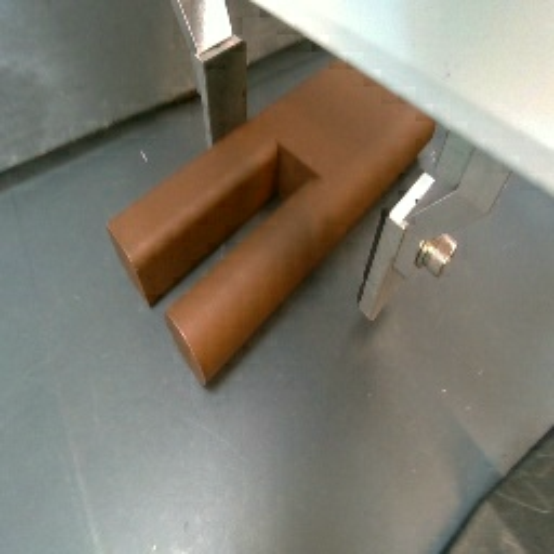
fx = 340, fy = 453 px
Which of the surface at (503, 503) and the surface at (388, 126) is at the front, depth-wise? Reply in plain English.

The surface at (503, 503) is closest.

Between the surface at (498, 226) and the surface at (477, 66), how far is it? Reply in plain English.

They're about 12.9 cm apart.

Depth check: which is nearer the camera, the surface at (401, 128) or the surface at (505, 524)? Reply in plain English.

The surface at (505, 524), by the look of it.

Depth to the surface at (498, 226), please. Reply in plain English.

It's roughly 16.1 cm from the lens.

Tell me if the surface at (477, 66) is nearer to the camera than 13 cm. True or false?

true

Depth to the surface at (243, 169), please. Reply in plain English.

Roughly 14.7 cm from the viewpoint.

